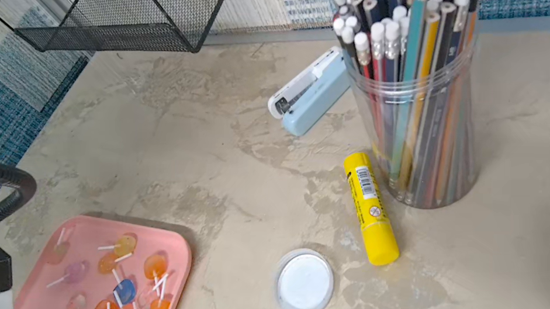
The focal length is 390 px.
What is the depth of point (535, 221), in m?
0.31
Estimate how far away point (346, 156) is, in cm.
40.5
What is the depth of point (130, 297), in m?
0.40
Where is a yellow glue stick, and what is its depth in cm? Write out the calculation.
Position in the image: (381, 245)
Edges: (355, 154), (386, 264)
Apparent span = √((386 − 355)² + (264 − 154)²) = 114 px
True span ≈ 9.9 cm
Depth = focal length × true span ÷ apparent span = 390 × 9.9 ÷ 114 = 33.9 cm
